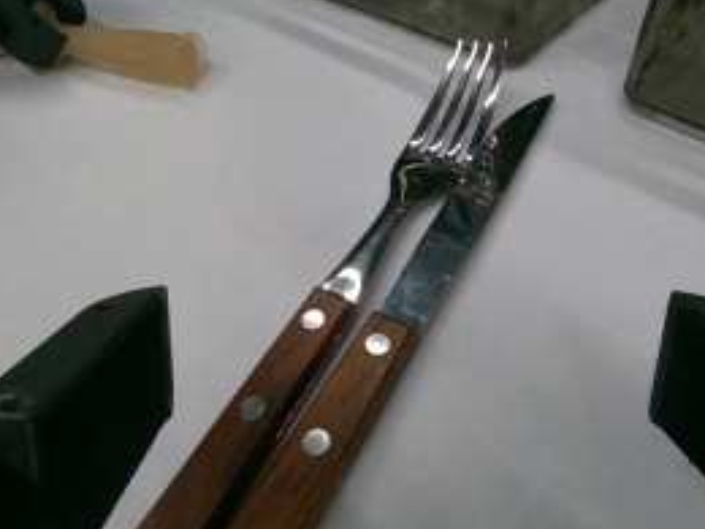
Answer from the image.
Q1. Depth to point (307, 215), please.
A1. 182mm

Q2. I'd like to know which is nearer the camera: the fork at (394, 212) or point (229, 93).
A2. the fork at (394, 212)

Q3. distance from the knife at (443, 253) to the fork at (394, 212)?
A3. 22mm

